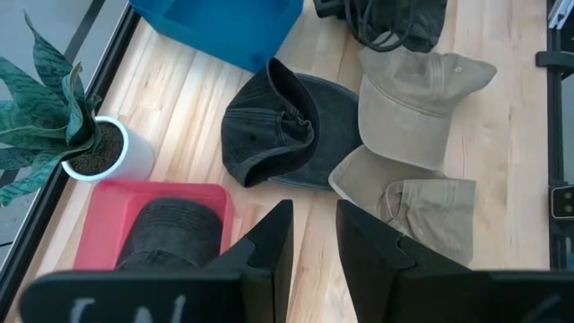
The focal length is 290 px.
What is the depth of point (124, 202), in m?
0.431
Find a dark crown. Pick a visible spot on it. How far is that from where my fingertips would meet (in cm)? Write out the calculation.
Where the fingertips would meet: pixel (316, 215), depth ≈ 11.0 cm
Dark crown: pixel (170, 231), depth ≈ 33.7 cm
Ahead = object depth − fingertip depth = 33.7 − 11.0 = 22.7 cm
Right of the fingertips ≈ -14.8 cm
Down from the fingertips ≈ 5.9 cm
Distance = √(ahead² + right² + down²) = √(22.7² + (-14.8)² + 5.9²) = 27.7 cm
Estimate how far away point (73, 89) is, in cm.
28.1
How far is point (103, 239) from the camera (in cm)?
40.7
